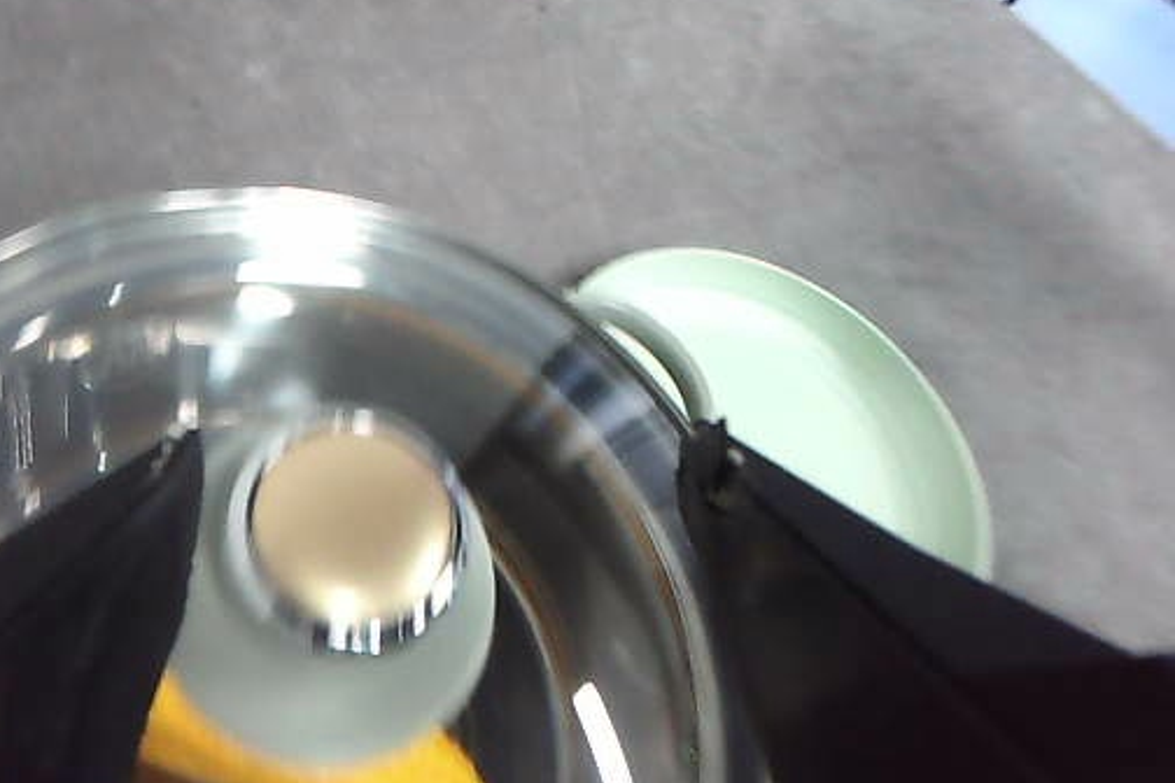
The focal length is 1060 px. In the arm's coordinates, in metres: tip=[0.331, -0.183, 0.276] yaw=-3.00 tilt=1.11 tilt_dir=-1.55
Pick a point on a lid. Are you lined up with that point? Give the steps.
Lid: at (266, 455)
Spot straight below the gripper: (327, 717)
Error right in the image: about -0.019 m
Error up in the image: about 0.040 m
Image right, in the arm's axes = (cos(yaw), sin(yaw)) = (cos(-3.00), sin(-3.00)) = (-0.990, -0.141)
Image up, in the arm's axes = (-sin(yaw), cos(yaw)) = (0.141, -0.990)
Move = error right * image right + error up * image up = -0.019 * (-0.990, -0.141) + 0.040 * (0.141, -0.990) = (0.024, -0.037) m
Target = tip + move = (0.331, -0.183) + (0.024, -0.037) = (0.355, -0.220) m
Distance to move = sqrt(0.024^2 + (-0.037)^2) = 0.044 m
Lined up (within 0.02 m)? 0.044 >= 0.02, so no
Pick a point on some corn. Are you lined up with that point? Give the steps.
Corn: at (231, 763)
Spot straight below the gripper: (327, 717)
Error right in the image: about -0.016 m
Error up in the image: about -0.007 m
Image right, in the arm's axes = (cos(yaw), sin(yaw)) = (cos(-3.00), sin(-3.00)) = (-0.990, -0.141)
Image up, in the arm's axes = (-sin(yaw), cos(yaw)) = (0.141, -0.990)
Move = error right * image right + error up * image up = -0.016 * (-0.990, -0.141) + (-0.007) * (0.141, -0.990) = (0.015, 0.009) m
Target = tip + move = (0.331, -0.183) + (0.015, 0.009) = (0.346, -0.174) m
Distance to move = sqrt(0.015^2 + 0.009^2) = 0.017 m
Lined up (within 0.02 m)? 0.017 < 0.02, so yes
